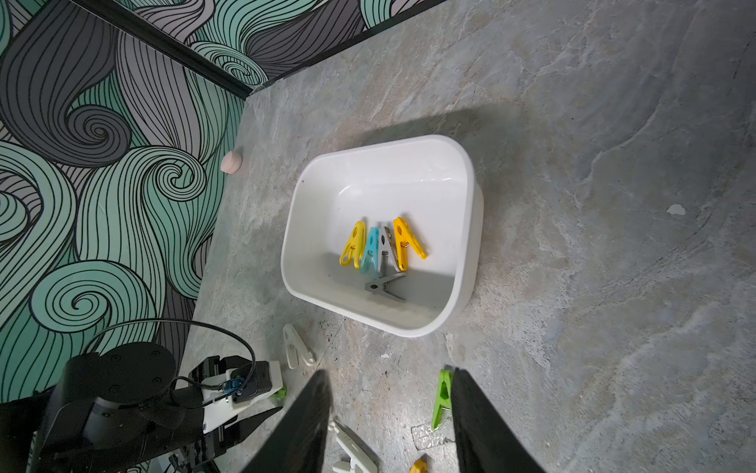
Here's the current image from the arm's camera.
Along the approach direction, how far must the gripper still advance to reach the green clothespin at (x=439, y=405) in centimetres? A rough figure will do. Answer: The forward distance from the fingertips along the gripper's axis to the green clothespin at (x=439, y=405) is 9 cm.
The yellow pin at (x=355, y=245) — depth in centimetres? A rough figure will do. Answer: The estimated depth of the yellow pin at (x=355, y=245) from the camera is 34 cm.
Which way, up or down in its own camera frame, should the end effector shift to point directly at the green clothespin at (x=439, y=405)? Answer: In my own camera frame, to point at the green clothespin at (x=439, y=405) I have to go down.
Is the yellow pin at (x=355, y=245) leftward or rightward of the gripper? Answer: In the photo, the yellow pin at (x=355, y=245) is found to the left of the gripper.
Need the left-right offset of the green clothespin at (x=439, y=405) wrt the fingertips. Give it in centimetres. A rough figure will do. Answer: Lining my fingers up with the green clothespin at (x=439, y=405) takes a sideways move of 5 cm right.
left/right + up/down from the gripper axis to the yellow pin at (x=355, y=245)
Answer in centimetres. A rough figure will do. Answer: The alignment correction needed for the yellow pin at (x=355, y=245) in the end effector's frame is 4 cm left and 8 cm down.
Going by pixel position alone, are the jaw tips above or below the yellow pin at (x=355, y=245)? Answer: In the picture, the jaw tips are below the yellow pin at (x=355, y=245).
